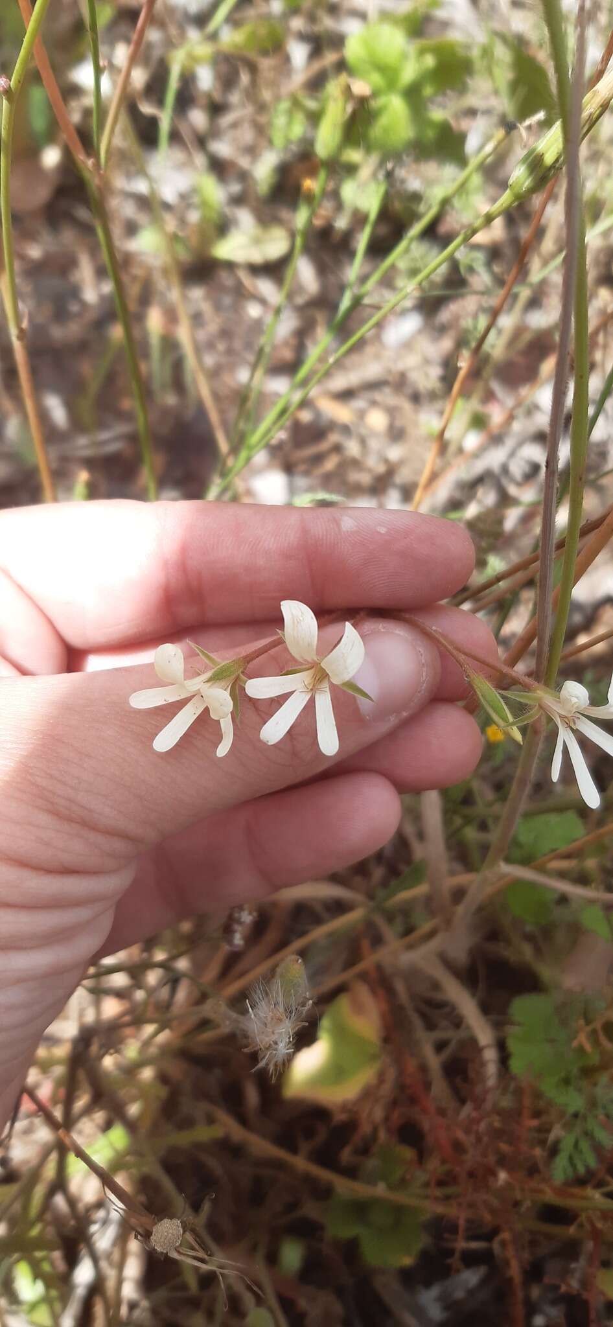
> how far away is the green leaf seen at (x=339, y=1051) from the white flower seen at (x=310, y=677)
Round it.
11 centimetres
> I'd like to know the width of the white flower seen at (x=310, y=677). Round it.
2 centimetres
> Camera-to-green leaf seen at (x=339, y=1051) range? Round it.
27 centimetres
